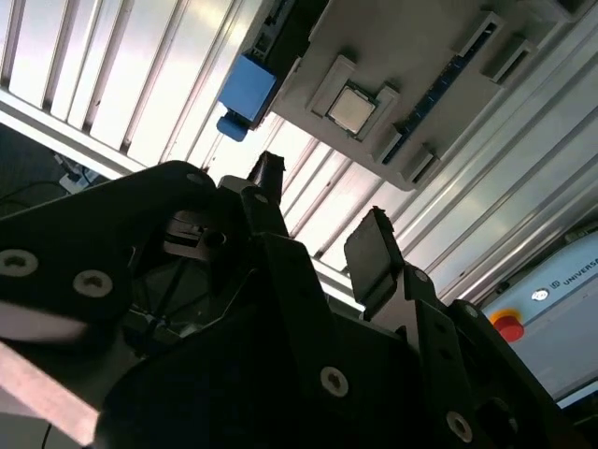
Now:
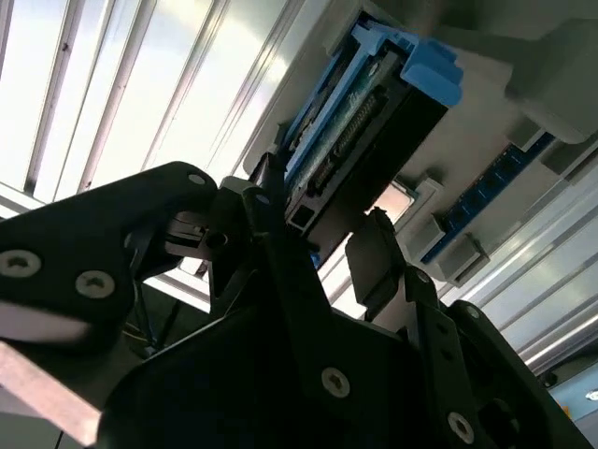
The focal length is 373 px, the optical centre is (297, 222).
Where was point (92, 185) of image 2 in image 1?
[102, 102]
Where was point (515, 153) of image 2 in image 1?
[456, 61]
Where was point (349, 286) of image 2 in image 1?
[325, 199]
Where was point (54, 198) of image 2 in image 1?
[68, 115]
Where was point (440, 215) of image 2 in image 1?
[399, 124]
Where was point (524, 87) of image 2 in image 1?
out of view
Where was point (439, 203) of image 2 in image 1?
[397, 110]
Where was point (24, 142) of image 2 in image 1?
[44, 61]
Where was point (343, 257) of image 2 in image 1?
[319, 170]
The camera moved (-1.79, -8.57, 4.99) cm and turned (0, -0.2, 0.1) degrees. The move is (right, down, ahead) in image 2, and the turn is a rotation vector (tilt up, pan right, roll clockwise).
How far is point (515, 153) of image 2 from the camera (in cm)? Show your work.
Match in image 1: (456, 61)
Lens distortion: small
Without the rotation = (456, 61) rotated by (0, 0.2, -0.1) degrees = (457, 60)
Shift in y = 60 - 153 = -93 px
Pixels from centre = 60 - 222 = -162 px
Depth = (focal length * move down - pixels from centre * move ahead) / shift = (373 * (-8.57) - (-162) * 4.99) / (-93) = (-3196.61 - (-808.38)) / (-93) = -2388.23 / (-93) = 25.7 cm
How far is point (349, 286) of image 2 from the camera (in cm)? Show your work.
Match in image 1: (325, 199)
Lens distortion: small
Without the rotation = (325, 199) rotated by (0, 0.2, -0.1) degrees = (326, 199)
Shift in y = 199 - 286 = -87 px
Pixels from centre = 199 - 222 = -23 px
Depth = (focal length * move down - pixels from centre * move ahead) / shift = (373 * (-8.57) - (-23) * 4.99) / (-87) = (-3196.61 - (-114.77)) / (-87) = -3081.84 / (-87) = 35.4 cm
